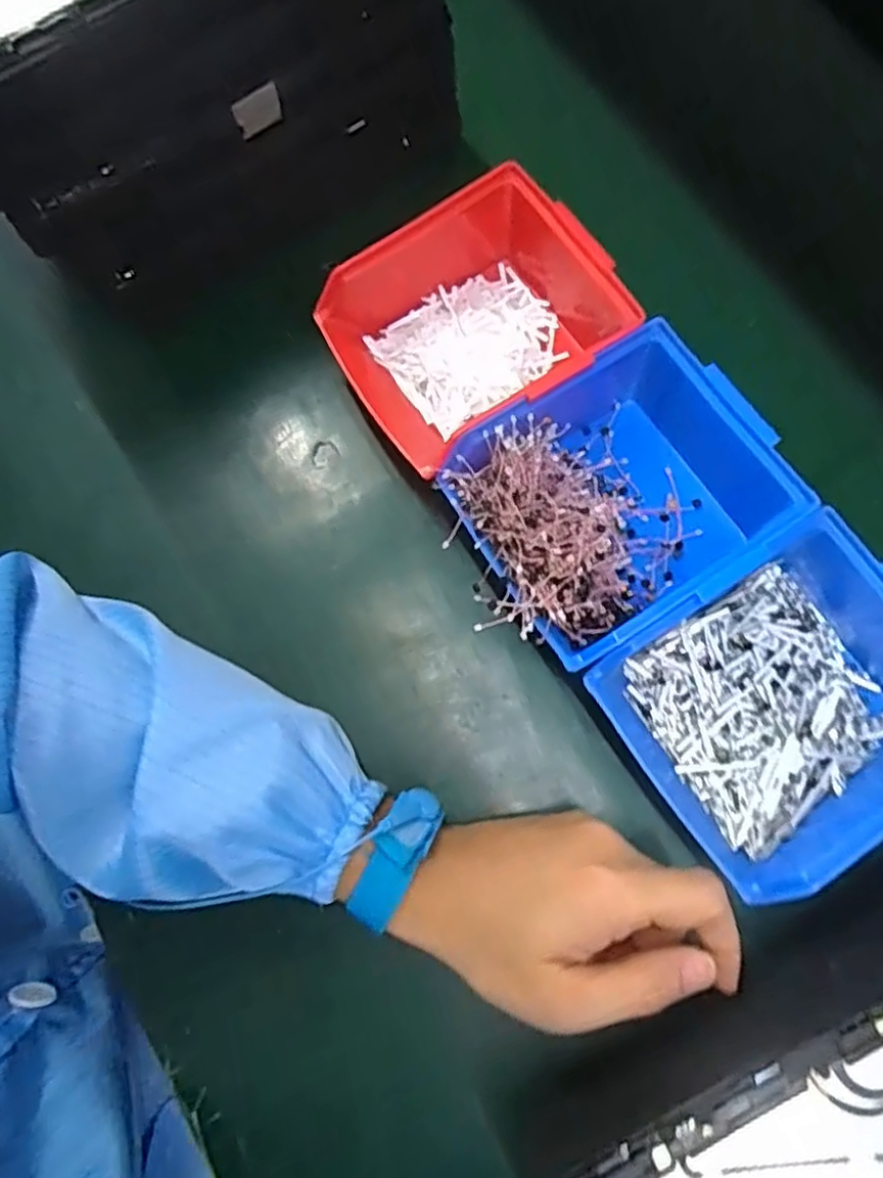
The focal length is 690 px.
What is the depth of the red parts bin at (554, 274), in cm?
38.4
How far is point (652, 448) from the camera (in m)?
0.32
